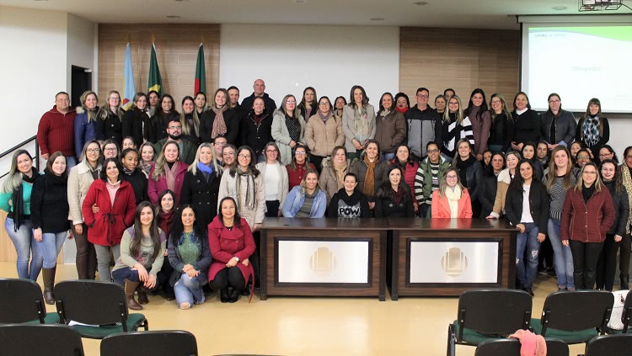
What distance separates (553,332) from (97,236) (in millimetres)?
4007

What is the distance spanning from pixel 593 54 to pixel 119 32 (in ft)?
23.0

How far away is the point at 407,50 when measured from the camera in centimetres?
1098

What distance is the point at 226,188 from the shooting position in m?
6.86

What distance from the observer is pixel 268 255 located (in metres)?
6.55

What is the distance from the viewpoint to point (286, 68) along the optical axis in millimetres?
10930

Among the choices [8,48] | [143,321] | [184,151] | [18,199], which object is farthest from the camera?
[8,48]

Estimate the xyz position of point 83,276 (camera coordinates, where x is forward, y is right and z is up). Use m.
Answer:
(6.73, -2.21, -0.94)

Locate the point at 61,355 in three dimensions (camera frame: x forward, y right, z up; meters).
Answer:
(3.42, -1.24, -0.86)

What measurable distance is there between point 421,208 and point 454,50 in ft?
13.9

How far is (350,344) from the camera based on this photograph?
529 cm

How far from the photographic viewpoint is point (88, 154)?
6508mm

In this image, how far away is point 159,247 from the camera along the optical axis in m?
6.34

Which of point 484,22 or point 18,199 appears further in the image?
point 484,22

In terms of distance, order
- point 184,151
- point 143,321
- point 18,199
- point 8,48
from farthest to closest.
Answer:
point 8,48
point 184,151
point 18,199
point 143,321

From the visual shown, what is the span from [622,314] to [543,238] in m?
2.43

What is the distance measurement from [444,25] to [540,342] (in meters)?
8.07

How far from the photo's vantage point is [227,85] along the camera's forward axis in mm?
10969

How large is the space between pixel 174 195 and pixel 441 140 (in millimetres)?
3364

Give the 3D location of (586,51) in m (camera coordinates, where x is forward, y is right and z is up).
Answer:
(9.61, 3.69, 1.72)

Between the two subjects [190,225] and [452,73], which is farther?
[452,73]

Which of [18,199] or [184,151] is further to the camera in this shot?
[184,151]

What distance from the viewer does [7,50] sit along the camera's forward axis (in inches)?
387
